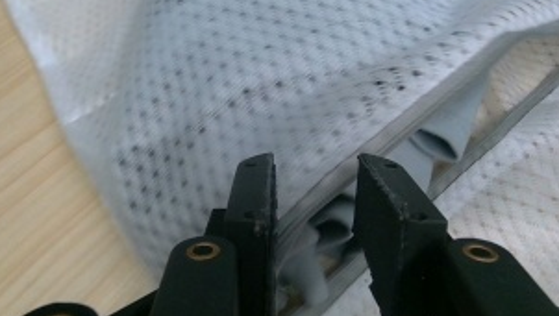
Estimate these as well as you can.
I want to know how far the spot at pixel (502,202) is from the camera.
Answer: About 15.6 cm.
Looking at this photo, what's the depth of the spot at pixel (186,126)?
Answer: About 15.4 cm.
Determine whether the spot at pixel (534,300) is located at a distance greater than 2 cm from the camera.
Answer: yes
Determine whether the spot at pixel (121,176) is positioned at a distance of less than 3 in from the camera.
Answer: no
